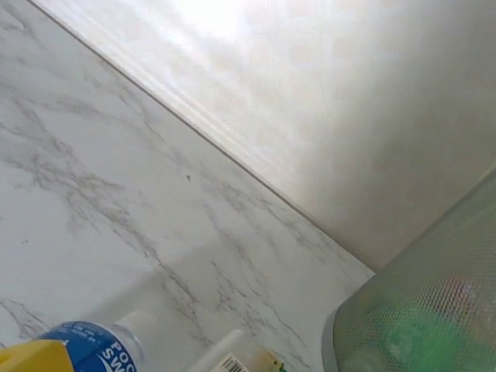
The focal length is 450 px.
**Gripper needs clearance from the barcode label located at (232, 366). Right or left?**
right

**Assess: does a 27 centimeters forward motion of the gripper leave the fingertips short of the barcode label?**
no

